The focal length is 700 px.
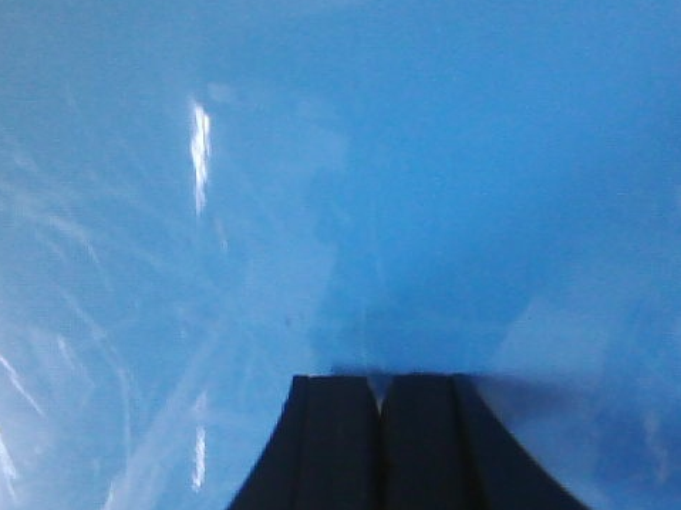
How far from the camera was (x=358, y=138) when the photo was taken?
99mm

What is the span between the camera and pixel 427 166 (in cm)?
10.0

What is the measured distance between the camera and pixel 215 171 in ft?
0.346

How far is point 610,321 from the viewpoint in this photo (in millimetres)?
103

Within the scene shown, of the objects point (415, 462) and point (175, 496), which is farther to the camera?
point (175, 496)

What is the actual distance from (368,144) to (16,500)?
0.340 ft

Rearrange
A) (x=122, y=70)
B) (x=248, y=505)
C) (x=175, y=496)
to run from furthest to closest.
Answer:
1. (x=175, y=496)
2. (x=122, y=70)
3. (x=248, y=505)

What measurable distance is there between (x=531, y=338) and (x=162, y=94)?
0.216 feet

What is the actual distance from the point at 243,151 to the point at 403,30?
2.9cm

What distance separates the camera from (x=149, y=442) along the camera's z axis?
0.435 ft

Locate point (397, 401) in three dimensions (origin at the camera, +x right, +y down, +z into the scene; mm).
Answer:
(8, 21, 103)

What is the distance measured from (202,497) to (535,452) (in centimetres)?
6.3

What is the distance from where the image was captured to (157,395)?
0.127 meters

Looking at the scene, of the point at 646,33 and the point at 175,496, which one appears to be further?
the point at 175,496

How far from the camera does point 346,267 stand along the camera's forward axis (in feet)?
0.354

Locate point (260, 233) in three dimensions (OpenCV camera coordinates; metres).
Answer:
(-0.012, -0.003, 0.108)

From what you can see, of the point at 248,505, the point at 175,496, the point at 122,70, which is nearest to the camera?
the point at 248,505

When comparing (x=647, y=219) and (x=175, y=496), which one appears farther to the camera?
(x=175, y=496)

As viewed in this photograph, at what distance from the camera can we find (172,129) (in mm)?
104

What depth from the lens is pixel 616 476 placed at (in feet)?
0.378

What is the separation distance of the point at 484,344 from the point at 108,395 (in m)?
0.068

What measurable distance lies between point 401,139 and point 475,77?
1.3 centimetres

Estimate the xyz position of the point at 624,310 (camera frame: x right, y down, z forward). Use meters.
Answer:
(0.042, 0.008, 0.102)
